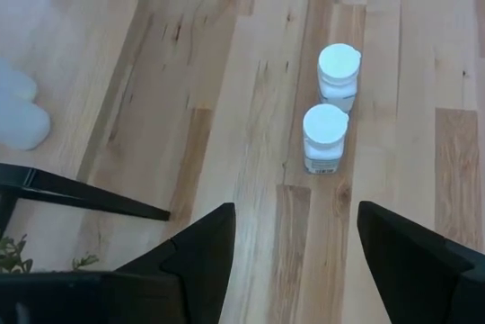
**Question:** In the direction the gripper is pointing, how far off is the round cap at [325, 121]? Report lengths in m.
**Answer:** Around 0.155 m

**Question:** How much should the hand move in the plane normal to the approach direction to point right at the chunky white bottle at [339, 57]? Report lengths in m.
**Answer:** Right: 0.056 m; up: 0.058 m

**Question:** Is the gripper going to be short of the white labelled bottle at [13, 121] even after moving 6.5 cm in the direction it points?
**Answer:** Yes

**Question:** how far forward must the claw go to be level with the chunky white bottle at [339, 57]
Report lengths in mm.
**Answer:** Around 198 mm

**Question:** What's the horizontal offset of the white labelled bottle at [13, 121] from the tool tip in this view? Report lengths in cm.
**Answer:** Left: 17.2 cm

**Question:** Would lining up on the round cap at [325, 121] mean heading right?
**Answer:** Yes

